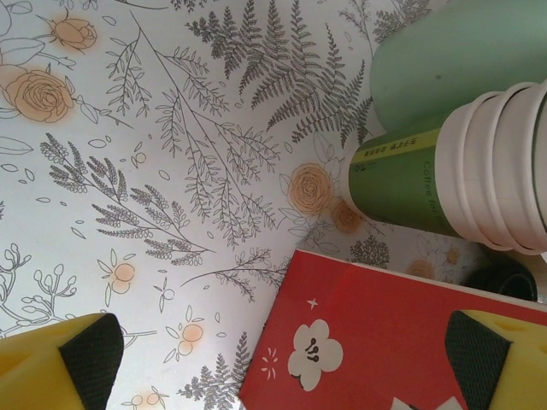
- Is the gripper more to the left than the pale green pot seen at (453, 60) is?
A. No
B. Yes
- B.
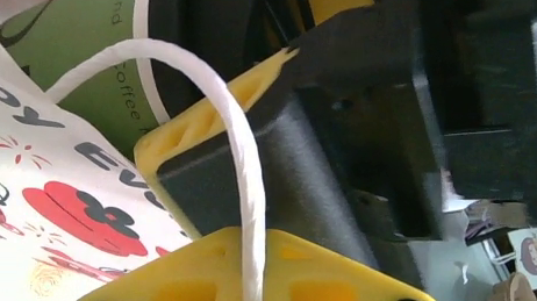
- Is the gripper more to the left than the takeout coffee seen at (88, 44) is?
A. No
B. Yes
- A.
